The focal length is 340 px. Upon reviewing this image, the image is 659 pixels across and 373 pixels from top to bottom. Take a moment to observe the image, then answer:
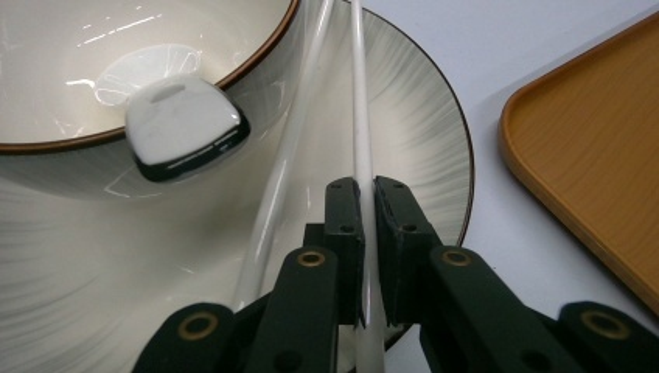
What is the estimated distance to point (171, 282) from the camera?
119 mm

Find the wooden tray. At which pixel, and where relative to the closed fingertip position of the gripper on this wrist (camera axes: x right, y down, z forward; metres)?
(597,140), offset (0.113, -0.029, 0.040)

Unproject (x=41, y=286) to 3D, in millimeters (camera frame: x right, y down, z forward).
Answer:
(-95, 33, 110)

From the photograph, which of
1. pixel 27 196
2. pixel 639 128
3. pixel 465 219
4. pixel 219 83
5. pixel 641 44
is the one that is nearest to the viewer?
pixel 219 83

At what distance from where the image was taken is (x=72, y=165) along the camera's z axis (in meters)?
0.072

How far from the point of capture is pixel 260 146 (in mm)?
143

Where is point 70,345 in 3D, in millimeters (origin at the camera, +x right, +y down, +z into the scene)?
(-77, 47, 99)

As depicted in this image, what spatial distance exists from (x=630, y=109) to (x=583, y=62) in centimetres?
3.1

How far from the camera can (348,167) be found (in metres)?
0.142

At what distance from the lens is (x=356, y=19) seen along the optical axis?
14.7 centimetres

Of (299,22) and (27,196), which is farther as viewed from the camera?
(27,196)

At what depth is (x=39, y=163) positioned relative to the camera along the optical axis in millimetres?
70

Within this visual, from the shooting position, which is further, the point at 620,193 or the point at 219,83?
the point at 620,193

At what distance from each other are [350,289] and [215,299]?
5.8 centimetres

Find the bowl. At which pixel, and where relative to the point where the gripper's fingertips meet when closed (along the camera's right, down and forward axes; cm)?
(117, 86), offset (-9.2, -4.6, 1.6)

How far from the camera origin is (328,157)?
0.144m

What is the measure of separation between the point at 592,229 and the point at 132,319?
165 mm

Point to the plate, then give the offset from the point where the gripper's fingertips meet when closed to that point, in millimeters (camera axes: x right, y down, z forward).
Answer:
[423, 146], offset (27, -23, 19)

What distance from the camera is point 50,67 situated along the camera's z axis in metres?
0.118

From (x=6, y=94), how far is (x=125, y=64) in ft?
0.126
